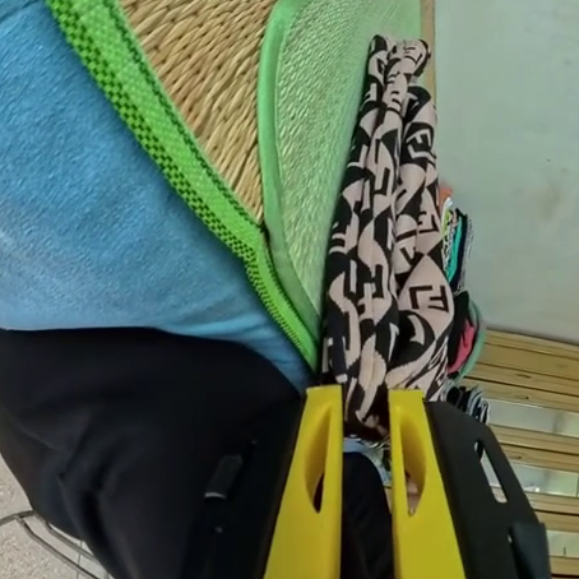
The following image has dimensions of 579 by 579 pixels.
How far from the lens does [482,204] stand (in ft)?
5.133

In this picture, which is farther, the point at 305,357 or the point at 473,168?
the point at 473,168

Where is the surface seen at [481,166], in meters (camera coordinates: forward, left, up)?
(1.398, -0.776, 0.578)

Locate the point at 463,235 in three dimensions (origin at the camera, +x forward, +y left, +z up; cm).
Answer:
(144.9, -72.6, 26.8)

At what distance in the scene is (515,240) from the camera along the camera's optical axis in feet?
5.400

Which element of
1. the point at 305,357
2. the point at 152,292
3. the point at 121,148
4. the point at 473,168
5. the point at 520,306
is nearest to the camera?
the point at 121,148

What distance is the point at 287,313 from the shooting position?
21.3 cm

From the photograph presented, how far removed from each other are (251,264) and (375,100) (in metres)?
0.253

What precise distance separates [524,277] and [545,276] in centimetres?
12.3

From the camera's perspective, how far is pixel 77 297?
16.5cm

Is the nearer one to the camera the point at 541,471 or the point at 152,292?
the point at 152,292

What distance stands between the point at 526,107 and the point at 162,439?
1.508m

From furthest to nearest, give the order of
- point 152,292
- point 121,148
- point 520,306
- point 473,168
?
point 520,306, point 473,168, point 152,292, point 121,148

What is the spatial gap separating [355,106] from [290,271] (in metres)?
0.217

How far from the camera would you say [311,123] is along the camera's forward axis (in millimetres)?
224

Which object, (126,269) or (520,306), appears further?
(520,306)

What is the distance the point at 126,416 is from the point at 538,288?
2305mm

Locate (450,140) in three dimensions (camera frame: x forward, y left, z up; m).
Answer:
(1.361, -0.614, 0.648)

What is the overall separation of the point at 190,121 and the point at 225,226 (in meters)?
0.043

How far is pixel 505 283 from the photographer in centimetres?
194.2

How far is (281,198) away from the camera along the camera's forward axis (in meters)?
0.181

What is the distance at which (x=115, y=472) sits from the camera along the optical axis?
6.48 inches

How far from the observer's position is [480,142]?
51.47 inches
